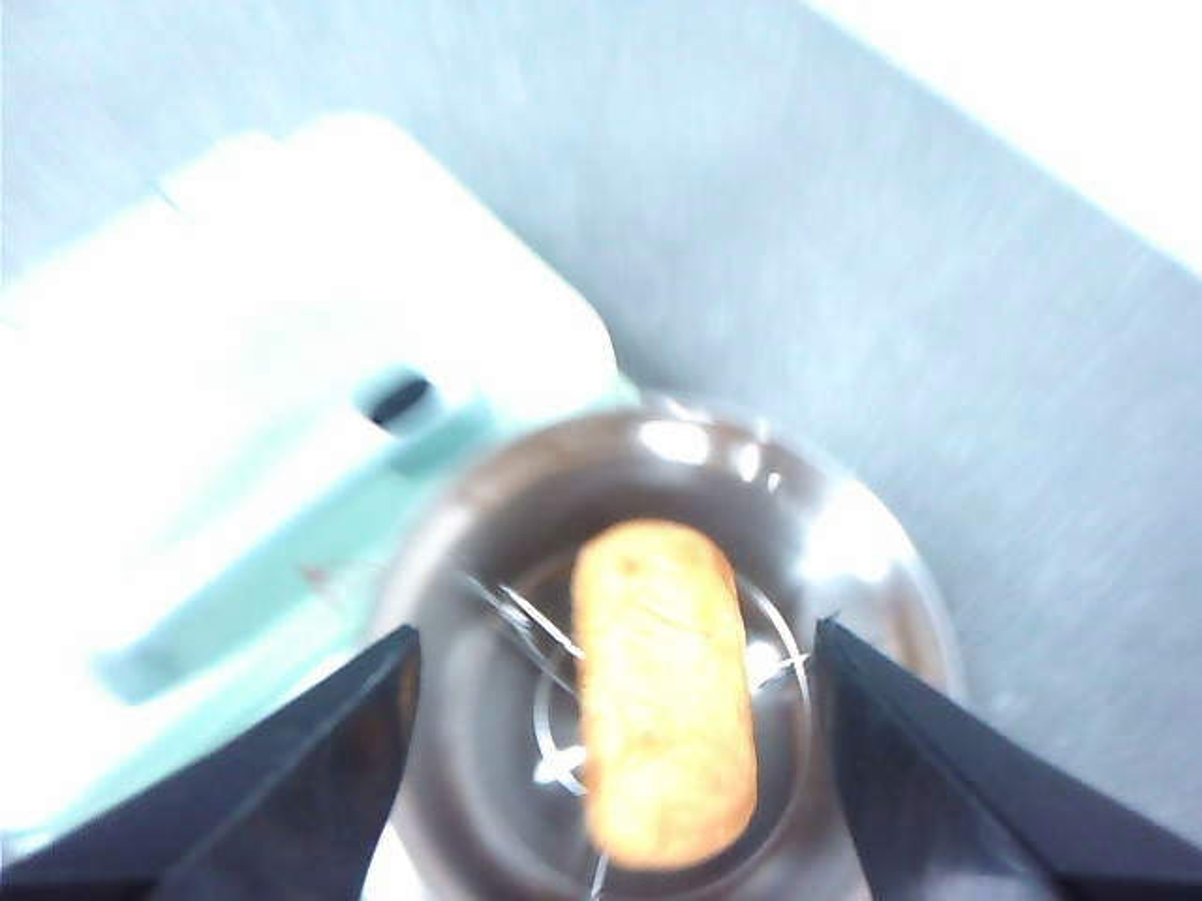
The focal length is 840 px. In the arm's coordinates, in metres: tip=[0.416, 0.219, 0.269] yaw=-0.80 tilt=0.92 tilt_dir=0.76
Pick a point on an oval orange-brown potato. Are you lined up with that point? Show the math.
Oval orange-brown potato: at (658, 693)
Going straight down, the gripper lands at: (604, 787)
Gap right in the picture ~ 0.013 m
Gap up in the picture ~ 0.022 m
Picture right, in the arm's axes = (cos(yaw), sin(yaw)) = (cos(-0.80), sin(-0.80)) = (0.697, -0.717)
Picture up, in the arm's axes = (-sin(yaw), cos(yaw)) = (0.717, 0.697)
Move = gap right * picture right + gap up * picture up = 0.013 * (0.697, -0.717) + 0.022 * (0.717, 0.697) = (0.025, 0.006) m
Target = tip + move = (0.416, 0.219) + (0.025, 0.006) = (0.441, 0.225) m
Length of the move = sqrt(0.025**2 + 0.006**2) = 0.026 m
Lined up (within 0.02 m)? 0.026 >= 0.02, so no
